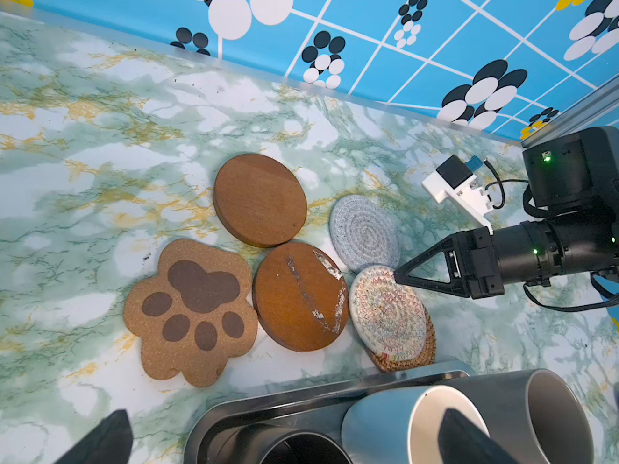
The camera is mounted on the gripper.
the tan paw-shaped coaster at (190,315) grip opening: 11.8 cm.
nearer the camera, the scuffed brown disc coaster at (299,293) or the tan paw-shaped coaster at (190,315): The tan paw-shaped coaster.
